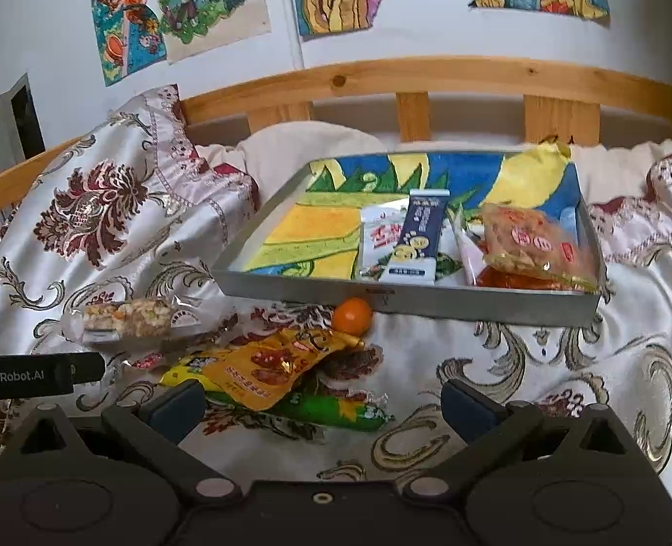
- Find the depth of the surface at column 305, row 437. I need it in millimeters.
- 213 mm.
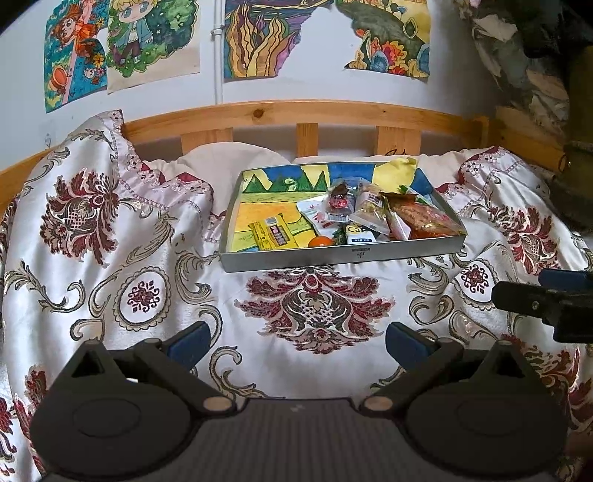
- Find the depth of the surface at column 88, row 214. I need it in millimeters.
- 293 mm.
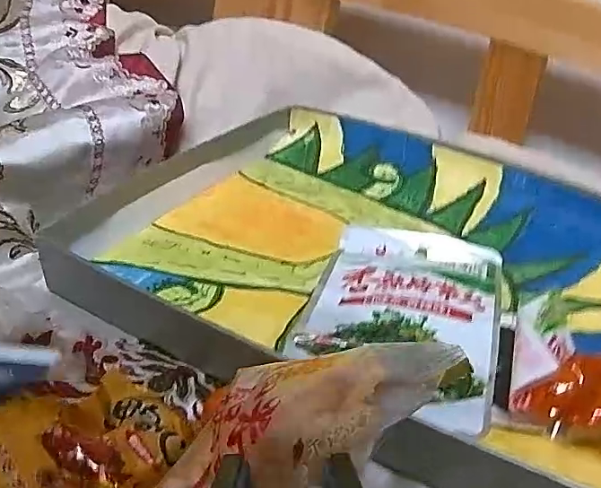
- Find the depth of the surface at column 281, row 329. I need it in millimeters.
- 334 mm.
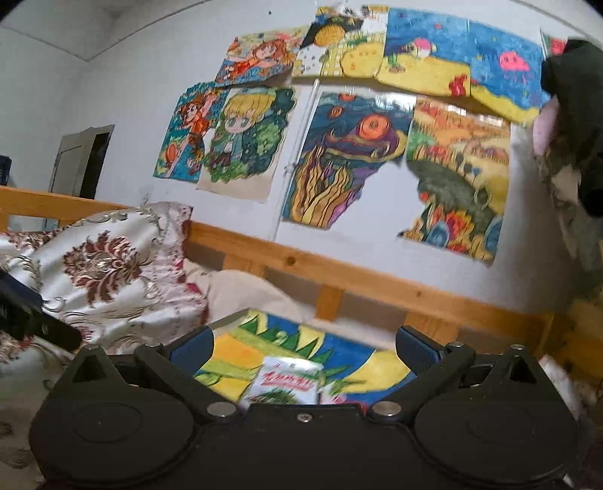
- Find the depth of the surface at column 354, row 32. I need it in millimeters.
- 632 mm.
